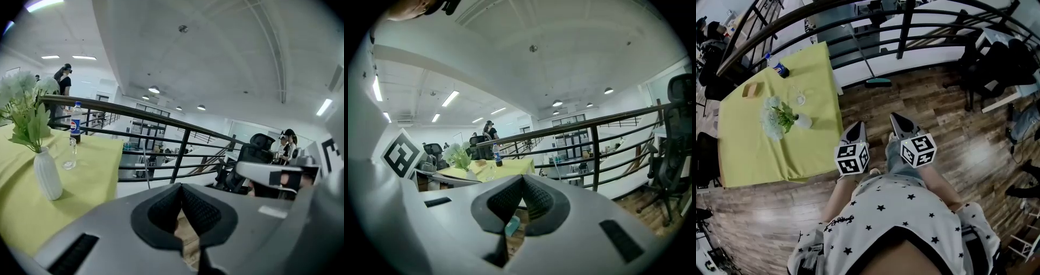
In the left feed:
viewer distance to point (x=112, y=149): 513mm.
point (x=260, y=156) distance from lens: 697mm.
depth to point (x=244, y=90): 2569mm.
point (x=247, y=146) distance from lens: 801mm.
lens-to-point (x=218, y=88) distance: 3402mm.
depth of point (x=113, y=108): 659mm.
